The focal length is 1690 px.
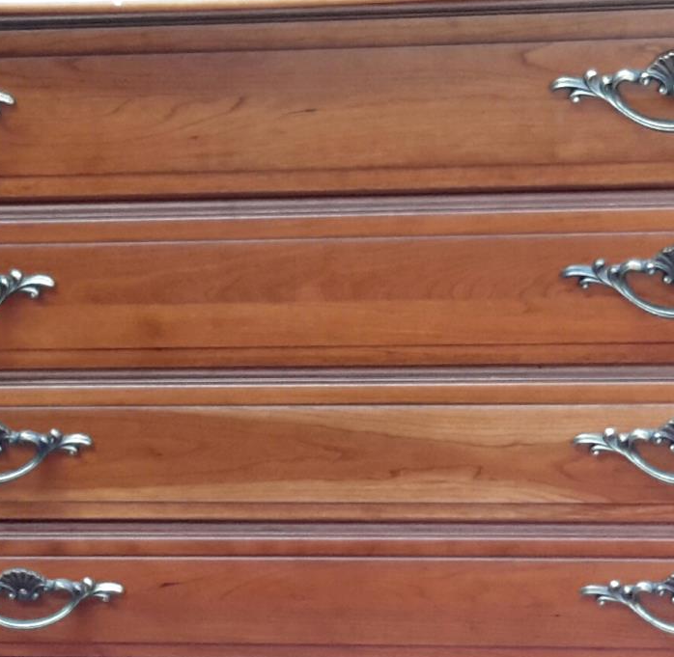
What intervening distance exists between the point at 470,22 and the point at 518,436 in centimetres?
31

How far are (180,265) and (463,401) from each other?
0.22 meters

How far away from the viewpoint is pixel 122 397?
1210mm

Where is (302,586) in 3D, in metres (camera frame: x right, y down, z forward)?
(-0.03, 0.20, 1.28)

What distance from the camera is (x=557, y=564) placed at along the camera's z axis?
124cm

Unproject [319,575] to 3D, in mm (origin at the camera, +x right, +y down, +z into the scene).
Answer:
(-13, 186, 1275)

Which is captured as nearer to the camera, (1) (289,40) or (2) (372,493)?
(1) (289,40)

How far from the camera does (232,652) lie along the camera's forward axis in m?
1.33

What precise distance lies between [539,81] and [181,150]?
0.77 ft

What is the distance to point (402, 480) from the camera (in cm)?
122

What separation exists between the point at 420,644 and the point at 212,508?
0.64 feet

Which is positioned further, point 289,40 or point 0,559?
point 0,559

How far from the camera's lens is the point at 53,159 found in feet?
3.65

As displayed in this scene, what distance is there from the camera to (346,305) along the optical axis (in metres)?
1.15

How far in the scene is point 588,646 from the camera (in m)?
1.28

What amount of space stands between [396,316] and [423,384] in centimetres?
6

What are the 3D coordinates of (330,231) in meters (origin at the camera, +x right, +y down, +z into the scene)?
(0.00, -0.06, 1.12)

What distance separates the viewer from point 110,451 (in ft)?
4.06

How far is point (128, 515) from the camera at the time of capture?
1272 millimetres

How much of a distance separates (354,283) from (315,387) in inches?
3.6
